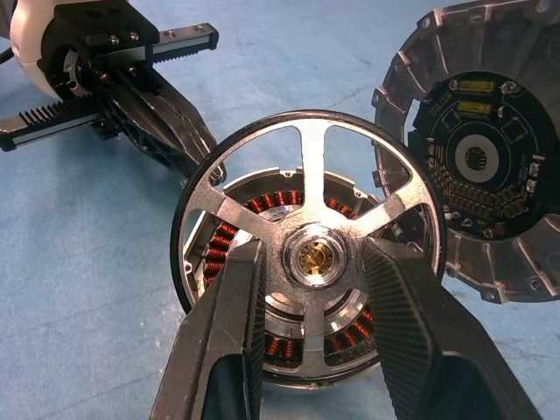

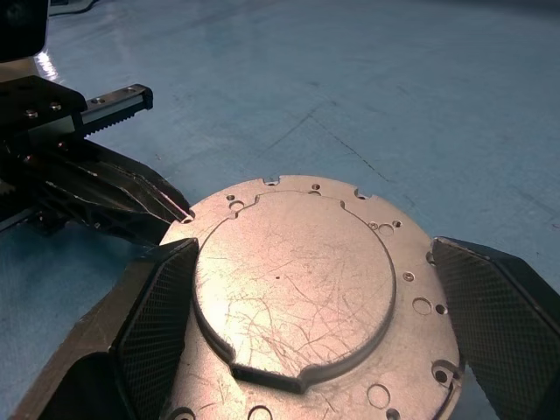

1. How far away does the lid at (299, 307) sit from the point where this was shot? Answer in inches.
3.4 in
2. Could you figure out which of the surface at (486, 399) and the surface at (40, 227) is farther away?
The surface at (40, 227)
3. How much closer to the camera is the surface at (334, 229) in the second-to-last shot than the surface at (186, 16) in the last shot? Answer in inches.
15.0 in
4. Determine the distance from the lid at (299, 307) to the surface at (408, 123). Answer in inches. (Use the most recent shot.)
7.3 in
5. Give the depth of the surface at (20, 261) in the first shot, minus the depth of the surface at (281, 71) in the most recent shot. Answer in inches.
-5.9 in
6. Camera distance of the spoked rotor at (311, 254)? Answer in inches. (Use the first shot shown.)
3.8 in
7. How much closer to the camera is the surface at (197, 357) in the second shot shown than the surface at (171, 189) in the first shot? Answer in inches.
4.4 in
